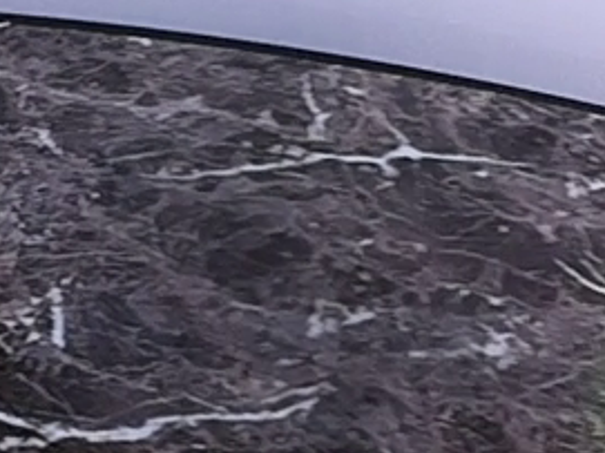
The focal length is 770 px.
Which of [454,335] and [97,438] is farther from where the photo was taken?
[454,335]

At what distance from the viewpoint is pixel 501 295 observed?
1.601 feet

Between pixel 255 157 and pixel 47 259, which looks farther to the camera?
pixel 255 157

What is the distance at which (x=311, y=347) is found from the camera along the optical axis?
17.11 inches

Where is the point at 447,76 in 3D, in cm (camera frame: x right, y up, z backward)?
(12.1, 12.5, -62.4)

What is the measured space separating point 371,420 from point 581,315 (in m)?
0.18

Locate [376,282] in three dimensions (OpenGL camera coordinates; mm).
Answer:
(46, -35, -472)

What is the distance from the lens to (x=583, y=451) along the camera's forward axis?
1.407ft

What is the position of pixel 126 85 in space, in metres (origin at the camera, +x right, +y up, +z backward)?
(-0.125, 0.100, -0.529)

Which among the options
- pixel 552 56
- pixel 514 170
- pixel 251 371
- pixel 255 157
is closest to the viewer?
pixel 251 371

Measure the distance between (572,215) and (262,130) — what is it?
238mm

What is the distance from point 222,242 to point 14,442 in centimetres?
17.5

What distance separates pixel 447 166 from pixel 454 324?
134 mm

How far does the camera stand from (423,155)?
1.810 ft

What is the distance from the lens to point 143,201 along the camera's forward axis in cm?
47.1

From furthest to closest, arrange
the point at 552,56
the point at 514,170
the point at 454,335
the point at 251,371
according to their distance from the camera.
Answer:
the point at 552,56 > the point at 514,170 > the point at 454,335 > the point at 251,371

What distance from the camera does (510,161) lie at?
569 millimetres

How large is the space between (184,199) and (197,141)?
5.2 cm

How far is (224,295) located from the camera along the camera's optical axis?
443mm

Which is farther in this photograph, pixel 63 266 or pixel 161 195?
pixel 161 195

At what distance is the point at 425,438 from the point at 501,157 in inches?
9.64

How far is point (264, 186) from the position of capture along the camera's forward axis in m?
0.50

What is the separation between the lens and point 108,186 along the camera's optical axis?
1.551ft
